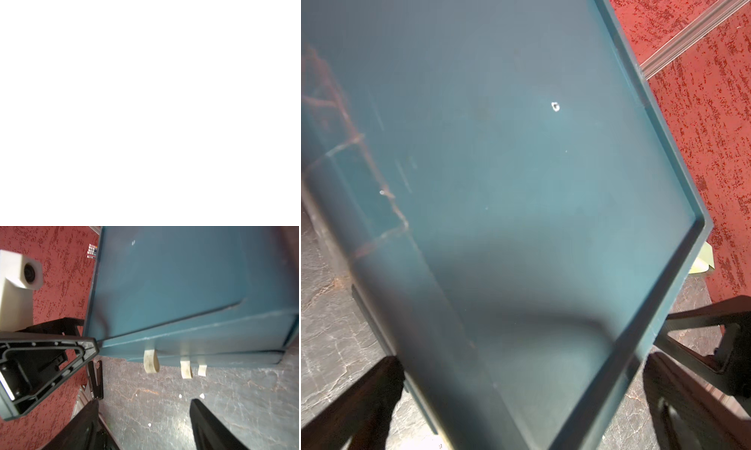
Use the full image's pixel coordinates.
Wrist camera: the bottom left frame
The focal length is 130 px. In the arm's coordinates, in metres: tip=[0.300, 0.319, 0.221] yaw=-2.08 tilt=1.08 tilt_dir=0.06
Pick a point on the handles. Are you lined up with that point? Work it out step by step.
Handles: pixel (151, 362)
Where the gripper would land, going straight down: (222, 396)
Offset right in the image ≈ 0.006 m (measured parallel to the ground, though from here the point appears left of the landing spot)
Offset up in the image ≈ 0.032 m
Image right, in the arm's axes = (cos(yaw), sin(yaw)) = (cos(-2.08), sin(-2.08)) = (-0.487, -0.873)
Image up, in the arm's axes = (-sin(yaw), cos(yaw)) = (0.873, -0.487)
Move = offset right * image right + offset up * image up = 0.006 * (-0.487, -0.873) + 0.032 * (0.873, -0.487) = (0.025, -0.021) m
New position = tip + move = (0.300, 0.319) + (0.025, -0.021) = (0.325, 0.298) m
Distance to move = sqrt(0.025^2 + (-0.021)^2) = 0.033 m
Lined up (within 0.02 m)? 0.033 >= 0.02, so no
